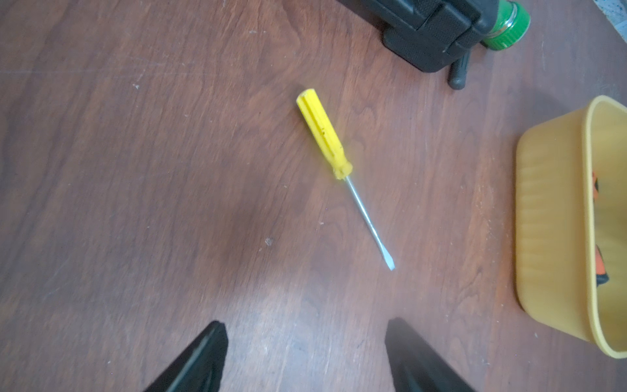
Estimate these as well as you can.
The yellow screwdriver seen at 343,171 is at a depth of 7 inches.
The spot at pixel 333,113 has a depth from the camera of 8 inches.
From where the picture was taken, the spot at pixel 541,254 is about 9 inches away.
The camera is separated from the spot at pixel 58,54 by 5 inches.
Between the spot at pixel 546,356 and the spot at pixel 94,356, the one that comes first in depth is the spot at pixel 94,356.
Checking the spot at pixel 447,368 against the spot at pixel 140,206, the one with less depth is the spot at pixel 447,368.
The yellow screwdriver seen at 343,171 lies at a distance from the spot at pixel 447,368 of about 5 inches.
